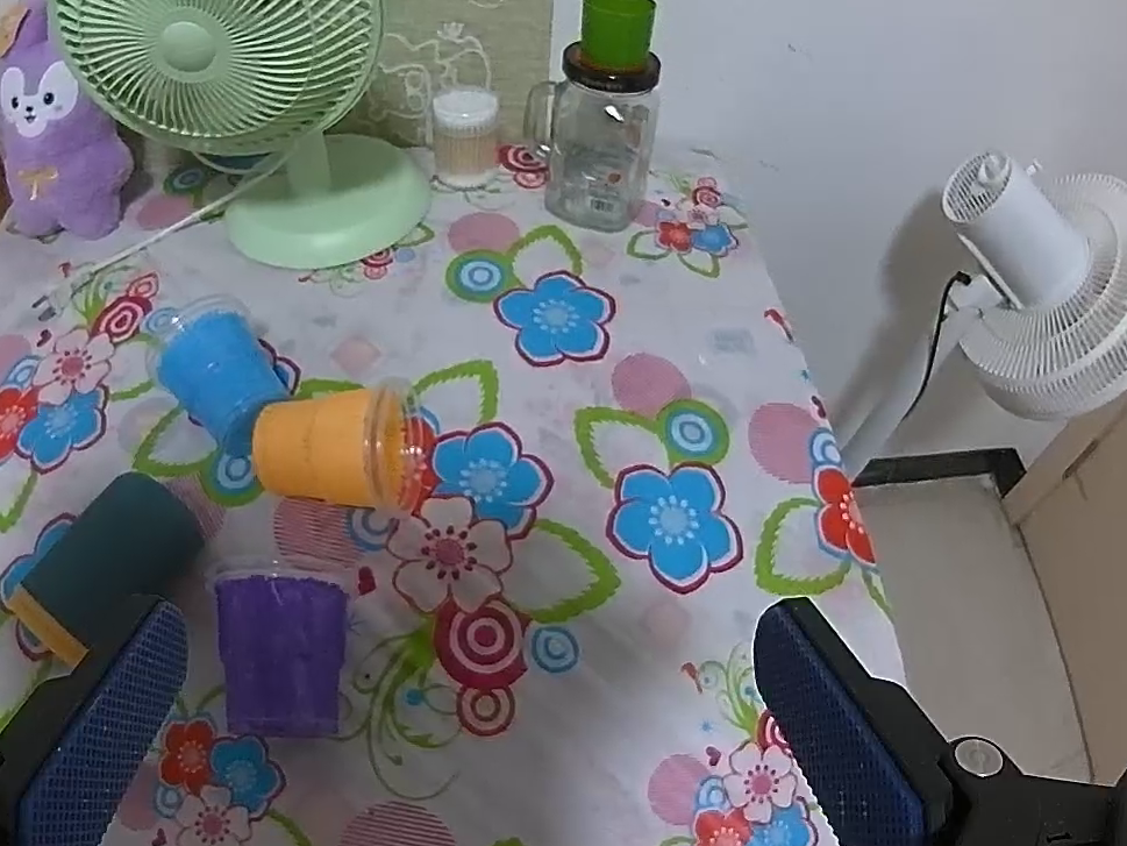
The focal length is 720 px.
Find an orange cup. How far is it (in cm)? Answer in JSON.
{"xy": [342, 449], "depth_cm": 37.1}
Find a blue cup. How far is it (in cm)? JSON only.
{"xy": [213, 365], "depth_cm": 41.1}
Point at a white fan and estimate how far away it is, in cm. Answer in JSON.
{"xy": [1065, 318], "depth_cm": 52.7}
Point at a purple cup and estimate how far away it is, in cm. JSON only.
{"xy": [277, 623], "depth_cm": 30.7}
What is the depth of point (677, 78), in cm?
61.2
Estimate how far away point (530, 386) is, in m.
0.473
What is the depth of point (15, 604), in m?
0.315
